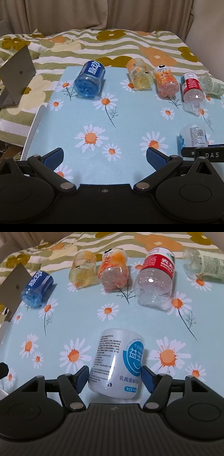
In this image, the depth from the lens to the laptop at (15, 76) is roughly 490 mm.
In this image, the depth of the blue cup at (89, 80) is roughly 286 mm.
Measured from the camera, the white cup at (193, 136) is 215 mm away.
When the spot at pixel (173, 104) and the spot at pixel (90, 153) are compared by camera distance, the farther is the spot at pixel (173, 104).
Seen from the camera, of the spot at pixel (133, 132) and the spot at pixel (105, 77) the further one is the spot at pixel (105, 77).
